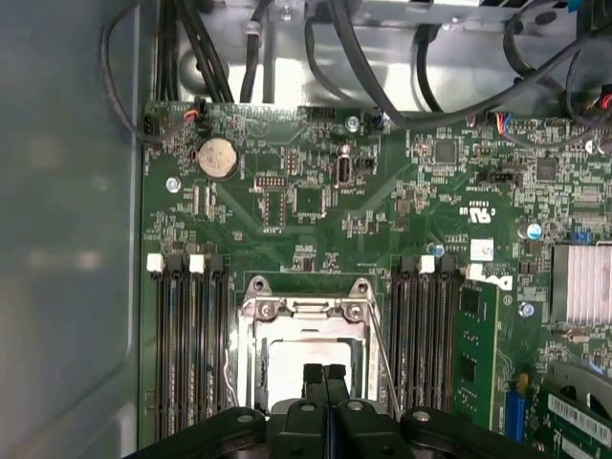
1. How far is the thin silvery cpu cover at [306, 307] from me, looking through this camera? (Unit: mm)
It's about 198 mm away.
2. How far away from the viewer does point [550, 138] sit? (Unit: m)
The camera is 0.210 m from point [550, 138].
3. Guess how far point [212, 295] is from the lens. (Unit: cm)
Somewhere near 20.0 cm.
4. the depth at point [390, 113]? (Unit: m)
Depth: 0.179 m.
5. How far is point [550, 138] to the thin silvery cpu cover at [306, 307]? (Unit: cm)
Estimated: 16.5 cm.
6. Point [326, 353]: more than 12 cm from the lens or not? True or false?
true
